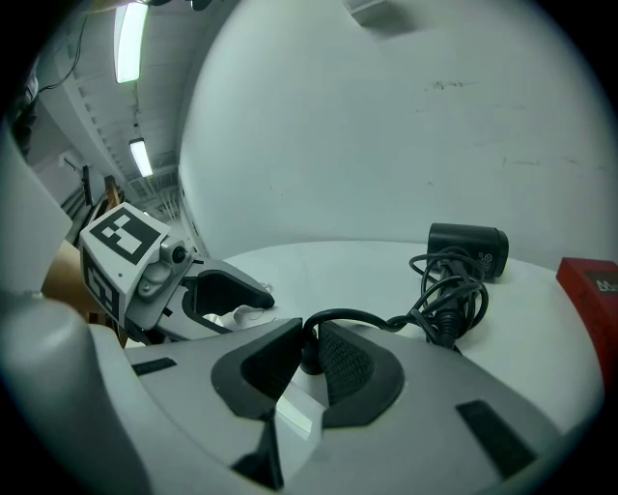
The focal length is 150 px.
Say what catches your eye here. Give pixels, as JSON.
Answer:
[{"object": "black plug", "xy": [310, 362]}]

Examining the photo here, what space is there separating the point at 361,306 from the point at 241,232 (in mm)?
905

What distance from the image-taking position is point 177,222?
4010mm

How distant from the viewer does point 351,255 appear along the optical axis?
31.2cm

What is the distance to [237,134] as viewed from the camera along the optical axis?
53.2cm

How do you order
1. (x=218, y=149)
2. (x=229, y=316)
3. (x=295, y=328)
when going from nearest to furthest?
(x=295, y=328), (x=229, y=316), (x=218, y=149)

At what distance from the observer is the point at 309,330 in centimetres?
9.8

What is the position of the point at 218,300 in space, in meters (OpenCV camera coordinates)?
(-0.118, 0.070, 0.165)

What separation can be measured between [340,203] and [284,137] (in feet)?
0.91

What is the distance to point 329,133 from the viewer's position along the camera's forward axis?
0.31 m

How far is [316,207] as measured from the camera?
435mm

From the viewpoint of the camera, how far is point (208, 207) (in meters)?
1.26

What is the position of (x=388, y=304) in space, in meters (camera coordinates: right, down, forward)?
(0.101, 0.075, 0.168)

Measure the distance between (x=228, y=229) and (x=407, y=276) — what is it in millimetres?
1196

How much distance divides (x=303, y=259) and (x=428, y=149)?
0.36m

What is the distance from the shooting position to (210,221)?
54.24 inches

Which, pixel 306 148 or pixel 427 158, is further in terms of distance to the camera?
pixel 306 148

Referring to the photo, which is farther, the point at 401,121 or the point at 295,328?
the point at 401,121
